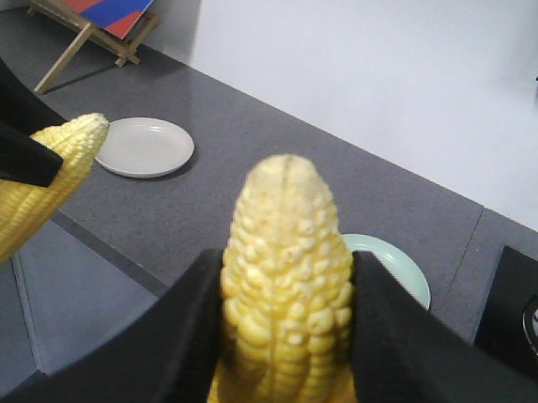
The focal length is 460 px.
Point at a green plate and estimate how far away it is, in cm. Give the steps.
Location: (396, 262)
Edges: (354, 234), (429, 292)
Apparent size = √((429 − 354)² + (292 − 234)²) = 95 px
True size ≈ 15.7 cm
Distance from the camera = focal length × true size / apparent size = 460 × 15.7 / 95 = 76.0 cm
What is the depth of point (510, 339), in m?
0.73
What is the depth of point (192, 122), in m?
1.09
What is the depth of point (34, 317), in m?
1.14
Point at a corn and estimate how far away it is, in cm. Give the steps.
Location: (285, 286)
Edges: (221, 281), (349, 281)
Apparent size = 349 − 221 = 128 px
True size ≈ 3.0 cm
Distance from the camera = focal length × true size / apparent size = 460 × 3.0 / 128 = 10.8 cm
